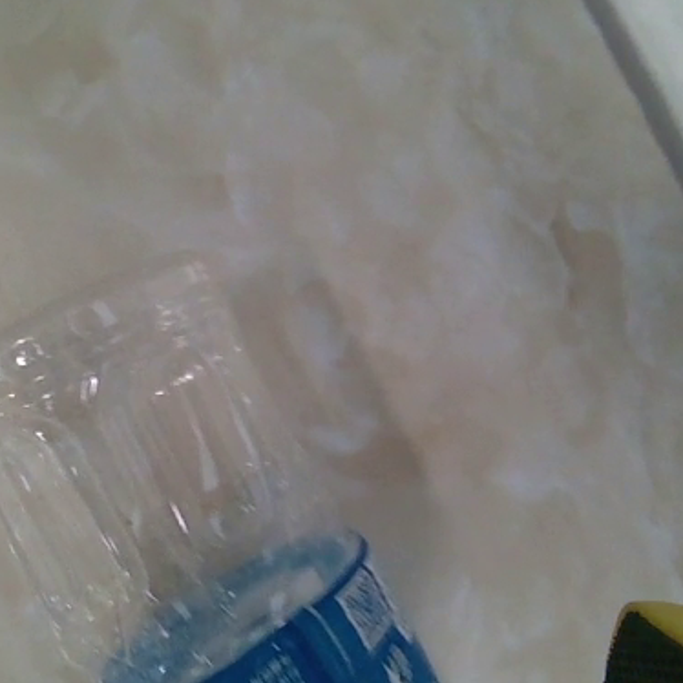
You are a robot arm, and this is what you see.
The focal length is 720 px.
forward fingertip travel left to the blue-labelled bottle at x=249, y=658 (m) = 0.022
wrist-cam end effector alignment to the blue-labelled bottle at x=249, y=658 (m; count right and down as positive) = [-0.001, 0.029]
